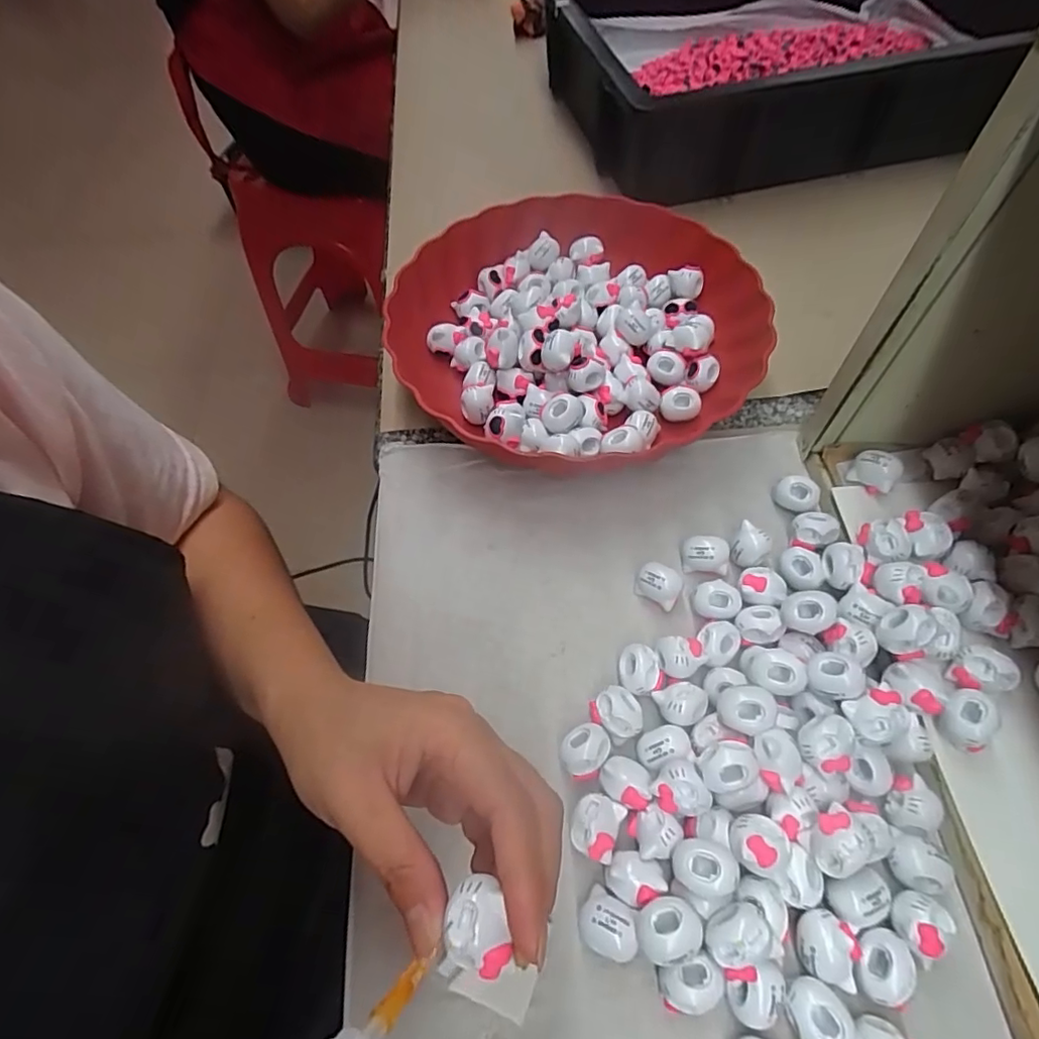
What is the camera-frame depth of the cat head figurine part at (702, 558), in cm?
32.4
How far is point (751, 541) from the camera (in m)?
0.315
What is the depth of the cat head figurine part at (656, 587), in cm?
31.5
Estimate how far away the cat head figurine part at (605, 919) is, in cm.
23.8
